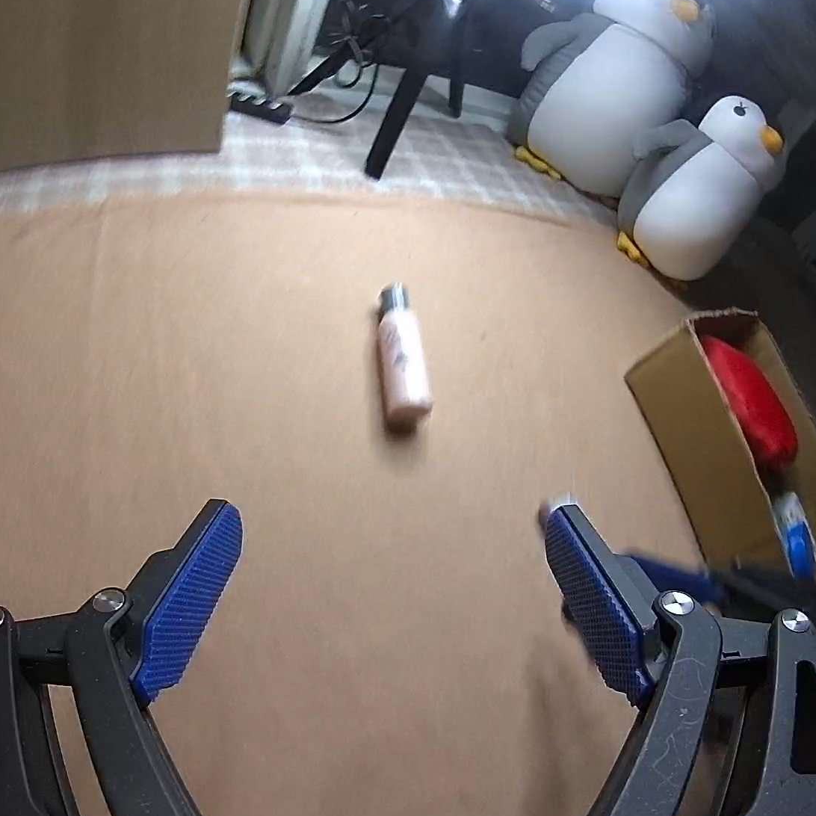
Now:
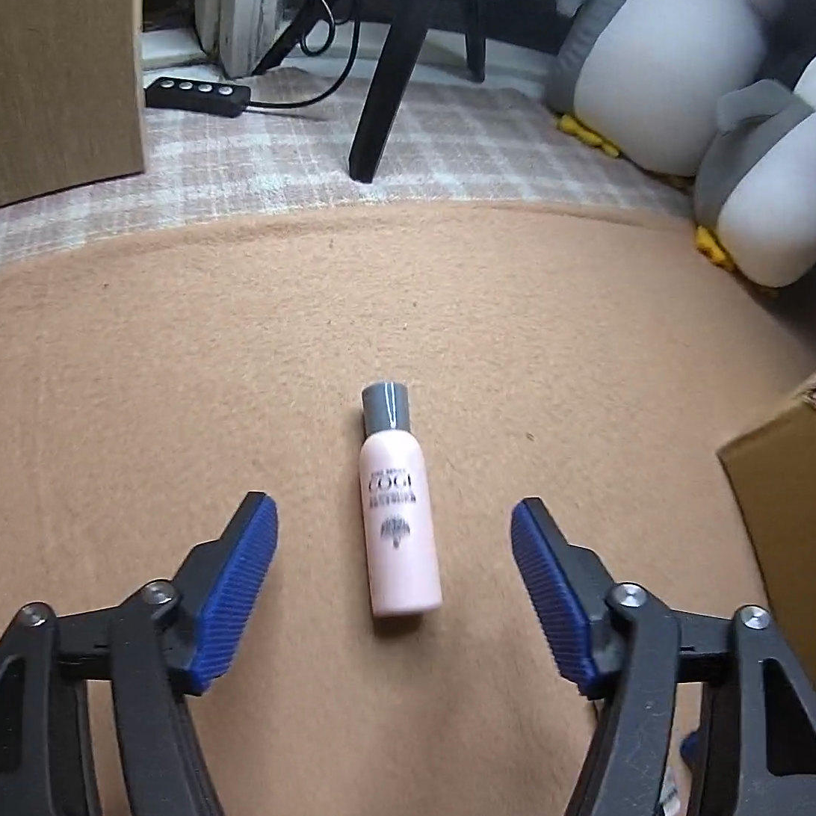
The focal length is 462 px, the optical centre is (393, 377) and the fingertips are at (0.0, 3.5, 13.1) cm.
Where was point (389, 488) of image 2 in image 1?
[399, 339]
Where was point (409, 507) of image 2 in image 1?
[412, 351]
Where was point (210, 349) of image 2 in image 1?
[276, 264]
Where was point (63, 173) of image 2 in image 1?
[160, 141]
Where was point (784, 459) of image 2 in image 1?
[670, 369]
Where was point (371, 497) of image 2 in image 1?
[387, 345]
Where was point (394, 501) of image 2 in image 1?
[402, 346]
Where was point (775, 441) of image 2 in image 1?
[664, 360]
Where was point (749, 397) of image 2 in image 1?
[647, 340]
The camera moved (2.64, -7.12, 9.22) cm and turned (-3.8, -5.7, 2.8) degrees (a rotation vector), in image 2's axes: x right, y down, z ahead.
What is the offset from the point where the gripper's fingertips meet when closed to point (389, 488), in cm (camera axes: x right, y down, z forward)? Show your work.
In image 1: (399, 339)
Lens distortion: small
Corrected for the turn = (399, 339) rotated by (3.8, 5.7, -2.8) degrees = (443, 306)
Disparity in y = 306 - 488 = -182 px
Pixels from centre = 306 - 377 = -71 px
Depth = (focal length × move down - pixels from centre × move ahead) / disparity = (462 × (-7.12) - (-71) × 9.22) / (-182) = (-3289.44 - (-654.62)) / (-182) = -2634.82 / (-182) = 14.5 cm
Right of the camera = (x - centre x) × depth / focal length = (389 - 393) × 14.5 / 462 = -0.1 cm
Down from the camera = (y - centre y) × depth / focal length = (488 - 377) × 14.5 / 462 = 3.5 cm
From the fingertips = (right, down, depth) - fingertips = (-0.1, 3.5, 14.5) - (0.0, 3.5, 13.1) = (-0.1, 0.0, 1.4) cm
Would closing now pinch that exact spot? maybe
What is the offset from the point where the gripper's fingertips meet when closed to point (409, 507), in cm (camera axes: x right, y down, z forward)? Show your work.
In image 1: (412, 351)
Lens distortion: small
Corrected for the turn = (412, 351) rotated by (3.8, 5.7, -2.8) degrees = (457, 318)
Disparity in y = 318 - 507 = -189 px
Pixels from centre = 318 - 377 = -59 px
Depth = (focal length × move down - pixels from centre × move ahead) / disparity = (462 × (-7.12) - (-59) × 9.22) / (-189) = (-3289.44 - (-543.98)) / (-189) = -2745.46 / (-189) = 14.5 cm
Right of the camera = (x - centre x) × depth / focal length = (409 - 393) × 14.5 / 462 = 0.5 cm
Down from the camera = (y - centre y) × depth / focal length = (507 - 377) × 14.5 / 462 = 4.1 cm
From the fingertips = (right, down, depth) - fingertips = (0.5, 4.1, 14.5) - (0.0, 3.5, 13.1) = (0.5, 0.6, 1.4) cm
Would closing now pinch that exact spot? maybe
